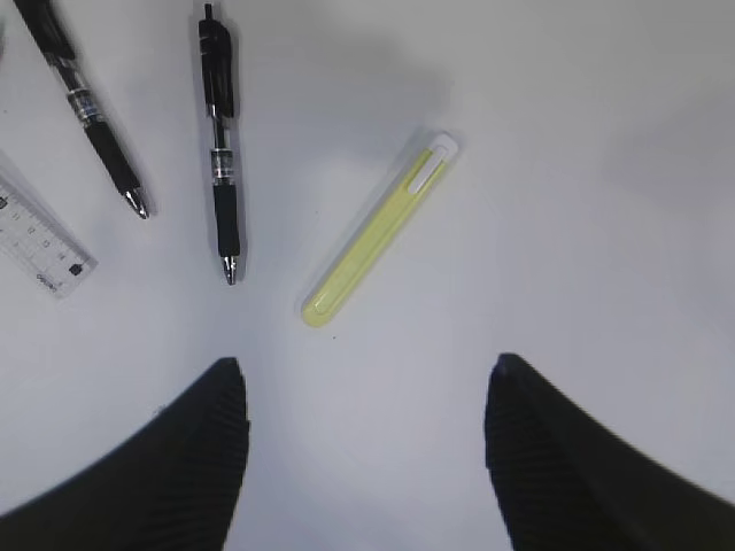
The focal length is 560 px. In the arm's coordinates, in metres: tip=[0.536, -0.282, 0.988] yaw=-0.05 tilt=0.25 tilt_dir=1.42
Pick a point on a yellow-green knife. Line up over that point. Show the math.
Yellow-green knife: pixel (379, 230)
Going straight down, the gripper lands at: (348, 238)
Offset right in the picture ≈ 0.017 m
Offset up in the picture ≈ 0.006 m
Picture right, in the arm's axes = (cos(yaw), sin(yaw)) = (cos(-0.05), sin(-0.05)) = (0.999, -0.050)
Picture up, in the arm's axes = (-sin(yaw), cos(yaw)) = (0.050, 0.999)
Move = offset right · picture right + offset up · picture up = 0.017 · (0.999, -0.050) + 0.006 · (0.050, 0.999) = (0.017, 0.005) m
Target = tip + move = (0.536, -0.282) + (0.017, 0.005) = (0.553, -0.277) m
Distance to move = √(0.017² + 0.005²) = 0.018 m
Lined up to begin with (within 0.02 m)? 0.018 < 0.02, so yes
